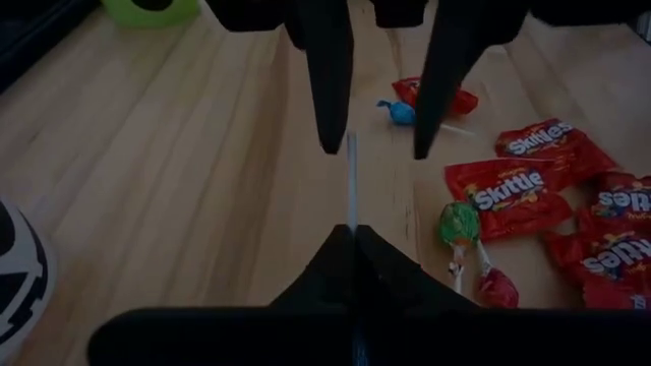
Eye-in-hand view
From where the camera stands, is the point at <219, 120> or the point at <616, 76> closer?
the point at <219, 120>
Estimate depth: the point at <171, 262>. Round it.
0.21 m
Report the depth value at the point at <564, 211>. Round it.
0.23 m
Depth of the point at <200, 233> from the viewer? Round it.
0.23 m
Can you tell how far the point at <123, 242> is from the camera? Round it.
0.22 m
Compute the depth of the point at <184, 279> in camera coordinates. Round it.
0.21 m
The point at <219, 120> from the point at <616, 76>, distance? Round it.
0.44 m
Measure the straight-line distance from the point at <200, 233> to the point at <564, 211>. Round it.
0.26 m
